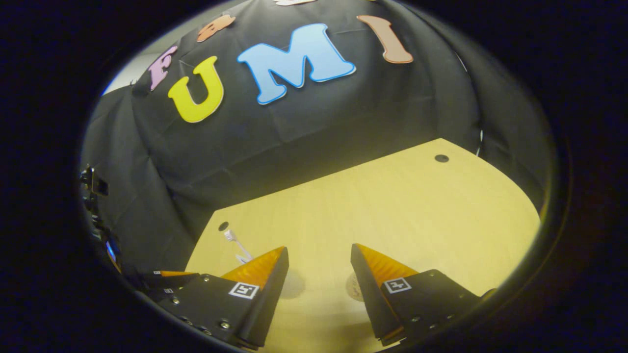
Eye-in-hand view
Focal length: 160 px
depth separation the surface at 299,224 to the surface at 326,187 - 4 inches.
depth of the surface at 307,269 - 12 inches.
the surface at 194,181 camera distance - 27 inches.
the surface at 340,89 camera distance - 17 inches.
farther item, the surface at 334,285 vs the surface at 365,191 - The surface at 365,191.
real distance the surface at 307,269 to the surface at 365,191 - 11 inches.
